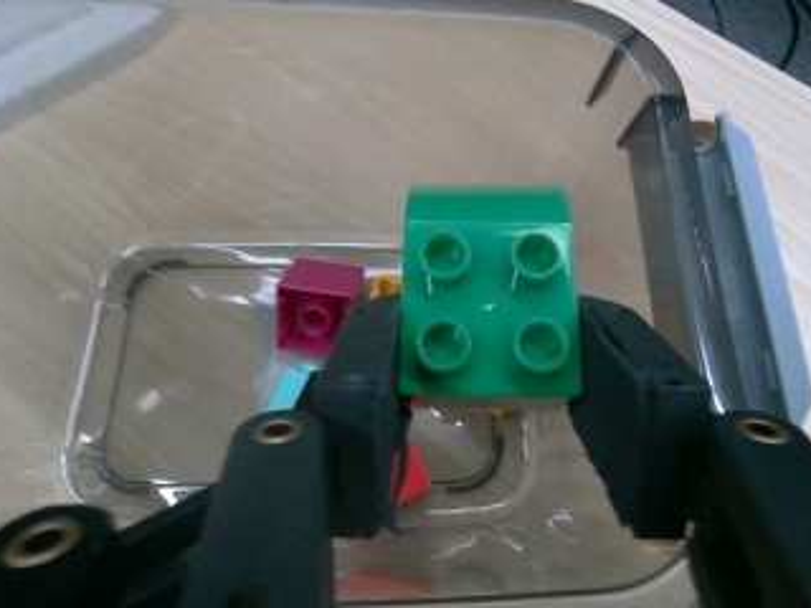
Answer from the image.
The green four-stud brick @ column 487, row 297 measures 0.030 meters across.
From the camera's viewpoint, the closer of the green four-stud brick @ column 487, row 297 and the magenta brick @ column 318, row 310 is the green four-stud brick.
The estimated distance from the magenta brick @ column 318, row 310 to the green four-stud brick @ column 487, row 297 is 0.151 meters.
